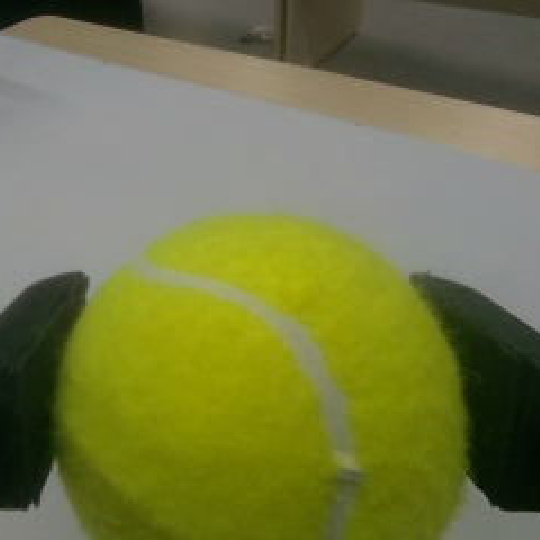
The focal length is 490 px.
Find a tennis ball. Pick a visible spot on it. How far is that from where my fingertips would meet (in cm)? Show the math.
Where the fingertips would meet: at (240, 298), depth ≈ 11.2 cm
Tennis ball: at (259, 410), depth ≈ 6.2 cm
Forward = object depth − fingertip depth = 6.2 − 11.2 = -5.0 cm
Right of the fingertips ≈ -0.1 cm
Down from the fingertips ≈ 1.1 cm
Straight-line distance = √(forward² + right² + down²) = √((-5.0)² + (-0.1)² + 1.1²) = 5.1 cm
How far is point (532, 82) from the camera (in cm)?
164.1
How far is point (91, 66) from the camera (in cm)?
36.5
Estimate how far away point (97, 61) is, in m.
0.369
